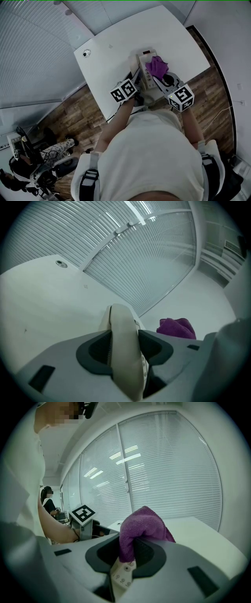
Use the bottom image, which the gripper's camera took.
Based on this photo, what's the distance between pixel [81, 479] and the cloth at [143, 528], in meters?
about 1.464 meters
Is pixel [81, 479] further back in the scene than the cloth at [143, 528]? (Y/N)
Y
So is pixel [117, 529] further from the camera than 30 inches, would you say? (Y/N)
N
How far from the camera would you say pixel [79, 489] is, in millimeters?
about 1109 millimeters
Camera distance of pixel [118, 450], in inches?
about 24.4 inches
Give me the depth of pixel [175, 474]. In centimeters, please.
about 41.6 centimeters
